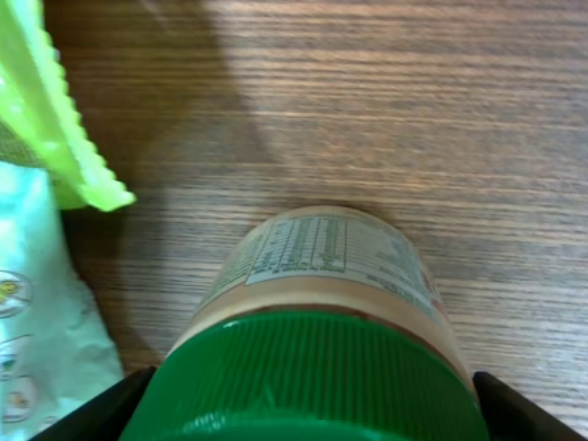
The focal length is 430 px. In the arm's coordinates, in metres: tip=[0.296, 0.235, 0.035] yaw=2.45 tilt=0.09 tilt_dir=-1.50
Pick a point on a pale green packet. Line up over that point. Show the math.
Pale green packet: at (7, 352)
Going straight down, the gripper lands at: (323, 288)
Gap right in the picture ≈ -0.082 m
Gap up in the picture ≈ -0.003 m
Picture right, in the arm's axes = (cos(yaw), sin(yaw)) = (cos(2.45), sin(2.45)) = (-0.770, 0.638)
Picture up, in the arm's axes = (-sin(yaw), cos(yaw)) = (-0.638, -0.770)
Move = gap right · picture right + gap up · picture up = -0.082 · (-0.770, 0.638) + (-0.003) · (-0.638, -0.770) = (0.065, -0.050) m
New position = tip + move = (0.296, 0.235) + (0.065, -0.050) = (0.361, 0.185) m
Length of the move = √(0.065² + (-0.050)²) = 0.082 m
Lined up already (within 0.02 m)? 0.082 ≥ 0.02, so no
